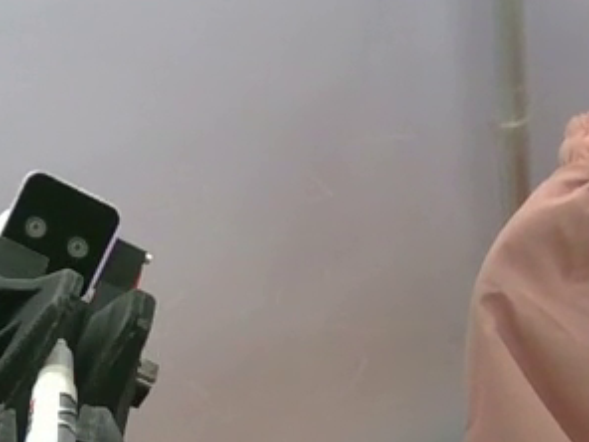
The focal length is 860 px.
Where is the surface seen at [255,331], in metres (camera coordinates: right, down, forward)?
(-0.035, 0.097, 0.758)

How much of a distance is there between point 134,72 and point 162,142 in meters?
0.059

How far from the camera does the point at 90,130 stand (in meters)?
0.656

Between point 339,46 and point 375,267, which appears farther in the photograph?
point 375,267

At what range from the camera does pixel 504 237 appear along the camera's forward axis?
417 millimetres

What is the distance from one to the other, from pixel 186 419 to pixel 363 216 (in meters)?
0.234

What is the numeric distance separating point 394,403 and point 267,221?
9.00 inches

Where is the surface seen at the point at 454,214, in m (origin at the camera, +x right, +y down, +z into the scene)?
(0.133, -0.004, 0.804)

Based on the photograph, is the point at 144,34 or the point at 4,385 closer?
the point at 4,385

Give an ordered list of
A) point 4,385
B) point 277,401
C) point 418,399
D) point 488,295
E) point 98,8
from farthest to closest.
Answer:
point 418,399 > point 277,401 > point 98,8 > point 488,295 > point 4,385

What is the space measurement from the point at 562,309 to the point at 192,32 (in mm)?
361

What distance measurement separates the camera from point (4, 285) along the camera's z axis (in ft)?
0.808

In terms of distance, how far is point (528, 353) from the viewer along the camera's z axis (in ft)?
1.397

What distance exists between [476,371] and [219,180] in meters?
0.333

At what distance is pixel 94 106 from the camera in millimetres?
653

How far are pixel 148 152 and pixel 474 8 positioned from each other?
28.8 centimetres

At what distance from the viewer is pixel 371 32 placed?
0.729m

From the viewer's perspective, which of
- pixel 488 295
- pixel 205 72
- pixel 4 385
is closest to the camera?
pixel 4 385

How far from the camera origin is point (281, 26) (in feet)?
2.291

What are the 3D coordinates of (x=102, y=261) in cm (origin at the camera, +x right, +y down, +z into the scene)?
(-7.4, 1.5, 32.6)

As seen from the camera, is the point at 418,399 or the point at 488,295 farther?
the point at 418,399

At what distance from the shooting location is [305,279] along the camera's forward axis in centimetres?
76.4

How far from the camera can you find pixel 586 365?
44.0 cm
